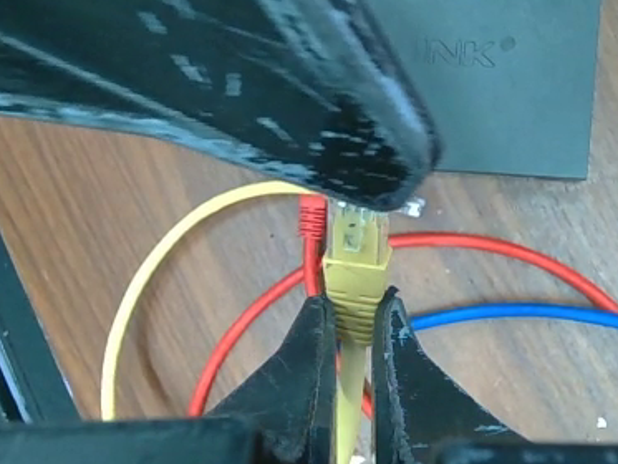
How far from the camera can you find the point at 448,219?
0.294 m

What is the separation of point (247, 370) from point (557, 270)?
0.153m

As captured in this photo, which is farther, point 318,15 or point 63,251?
point 63,251

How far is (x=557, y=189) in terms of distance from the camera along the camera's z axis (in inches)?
11.09

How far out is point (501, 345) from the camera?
29.0 cm

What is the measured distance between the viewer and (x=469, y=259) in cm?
29.2

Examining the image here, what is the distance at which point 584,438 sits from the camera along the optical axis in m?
0.033

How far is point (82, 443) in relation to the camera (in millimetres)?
35

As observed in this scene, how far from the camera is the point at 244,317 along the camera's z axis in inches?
12.39

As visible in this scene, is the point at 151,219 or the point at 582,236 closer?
the point at 582,236

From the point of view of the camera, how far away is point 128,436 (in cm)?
3.5

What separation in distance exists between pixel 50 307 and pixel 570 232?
260 millimetres

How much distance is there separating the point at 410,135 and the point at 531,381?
25.3cm

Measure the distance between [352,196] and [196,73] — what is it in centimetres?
2.2

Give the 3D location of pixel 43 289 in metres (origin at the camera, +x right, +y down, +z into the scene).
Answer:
(-0.136, 0.029, 0.346)

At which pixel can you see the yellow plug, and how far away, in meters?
(357, 264), 0.131 meters

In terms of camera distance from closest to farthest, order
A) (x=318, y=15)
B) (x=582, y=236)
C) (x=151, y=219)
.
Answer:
(x=318, y=15) → (x=582, y=236) → (x=151, y=219)

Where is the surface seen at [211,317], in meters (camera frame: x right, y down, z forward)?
(-0.047, 0.042, 0.324)
